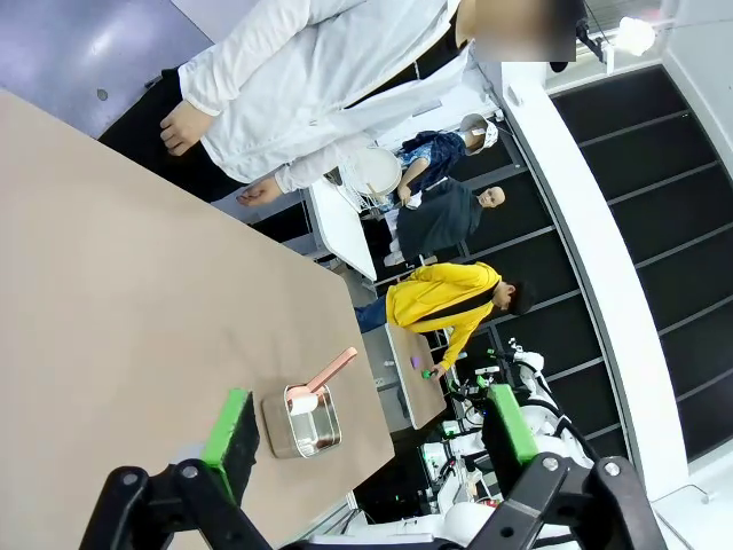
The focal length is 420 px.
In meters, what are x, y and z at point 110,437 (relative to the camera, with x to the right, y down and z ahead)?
(-0.267, 0.163, 0.358)

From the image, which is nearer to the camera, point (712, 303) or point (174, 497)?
point (174, 497)

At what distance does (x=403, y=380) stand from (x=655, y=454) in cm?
295.3

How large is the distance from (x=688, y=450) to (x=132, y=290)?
4493 millimetres

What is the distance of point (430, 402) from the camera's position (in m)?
2.38

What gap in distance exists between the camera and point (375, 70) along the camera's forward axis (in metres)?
0.65

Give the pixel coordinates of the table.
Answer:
[127, 298]

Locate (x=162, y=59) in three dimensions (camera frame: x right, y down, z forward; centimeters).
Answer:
(-125.7, -137.4, 210.6)

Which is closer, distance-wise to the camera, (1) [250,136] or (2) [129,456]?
(2) [129,456]

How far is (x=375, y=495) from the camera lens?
210.5 cm

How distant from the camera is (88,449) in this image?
326mm

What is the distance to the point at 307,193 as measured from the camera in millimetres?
1429

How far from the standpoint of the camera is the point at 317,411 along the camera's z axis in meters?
0.79

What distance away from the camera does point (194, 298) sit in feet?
1.93

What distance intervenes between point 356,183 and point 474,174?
7.882ft

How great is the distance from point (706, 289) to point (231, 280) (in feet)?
13.86

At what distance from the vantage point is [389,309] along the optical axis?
239.1 cm

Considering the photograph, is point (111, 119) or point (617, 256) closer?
point (111, 119)
